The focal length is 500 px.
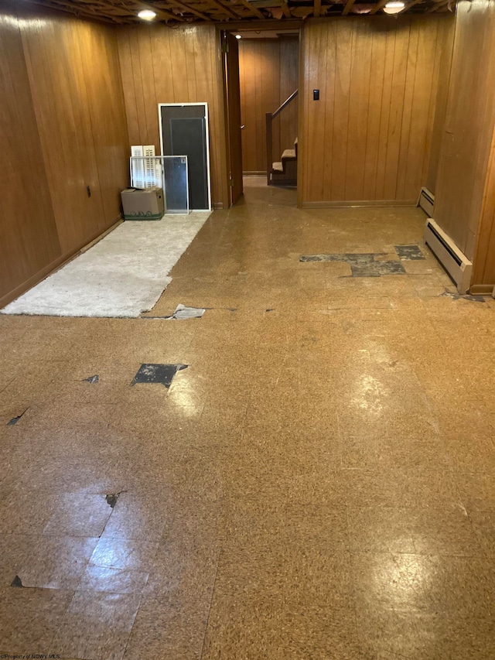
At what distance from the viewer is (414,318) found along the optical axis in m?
3.42

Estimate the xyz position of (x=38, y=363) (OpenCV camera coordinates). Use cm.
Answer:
(-126, 20, 302)

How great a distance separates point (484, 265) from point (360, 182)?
2.99 meters

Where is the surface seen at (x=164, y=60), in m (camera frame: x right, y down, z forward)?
(-0.98, -3.19, 5.96)

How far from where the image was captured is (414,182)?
6238mm

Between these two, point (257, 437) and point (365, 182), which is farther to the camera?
point (365, 182)

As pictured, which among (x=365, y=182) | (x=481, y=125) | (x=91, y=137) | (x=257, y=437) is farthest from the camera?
(x=365, y=182)

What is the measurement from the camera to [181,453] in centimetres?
225

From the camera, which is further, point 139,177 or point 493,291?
point 139,177

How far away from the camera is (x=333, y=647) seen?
1448mm

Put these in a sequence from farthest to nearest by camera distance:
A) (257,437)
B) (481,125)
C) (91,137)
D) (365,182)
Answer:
1. (365,182)
2. (91,137)
3. (481,125)
4. (257,437)

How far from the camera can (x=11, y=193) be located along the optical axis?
12.6 ft

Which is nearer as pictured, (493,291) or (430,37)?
(493,291)

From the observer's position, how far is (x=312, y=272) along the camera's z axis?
432 centimetres

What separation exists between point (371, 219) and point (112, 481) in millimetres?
4688

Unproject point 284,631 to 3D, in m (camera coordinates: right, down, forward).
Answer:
(0.11, 0.90, 1.50)

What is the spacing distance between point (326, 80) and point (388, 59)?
73cm

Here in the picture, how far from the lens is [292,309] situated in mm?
3631

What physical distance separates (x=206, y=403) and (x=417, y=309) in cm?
178

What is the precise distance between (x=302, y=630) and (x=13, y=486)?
1.31m

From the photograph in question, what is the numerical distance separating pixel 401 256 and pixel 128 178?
145 inches

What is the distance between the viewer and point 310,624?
1514 mm

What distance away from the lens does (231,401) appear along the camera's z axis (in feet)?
8.57
